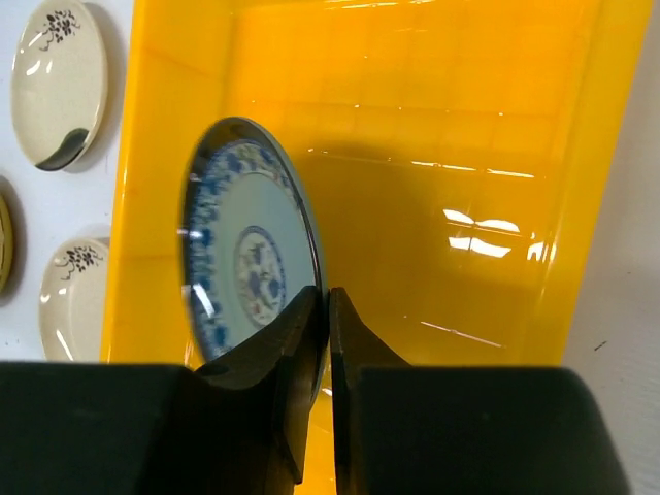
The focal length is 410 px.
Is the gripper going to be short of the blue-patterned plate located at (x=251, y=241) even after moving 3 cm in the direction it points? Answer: yep
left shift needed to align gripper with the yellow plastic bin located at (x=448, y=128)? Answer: nope
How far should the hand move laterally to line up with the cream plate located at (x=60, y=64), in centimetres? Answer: 25.4 cm left
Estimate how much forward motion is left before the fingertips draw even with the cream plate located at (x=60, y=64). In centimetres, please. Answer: approx. 28.2 cm
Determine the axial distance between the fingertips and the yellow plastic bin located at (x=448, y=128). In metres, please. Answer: approx. 0.096 m
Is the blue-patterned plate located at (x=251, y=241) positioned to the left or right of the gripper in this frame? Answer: left
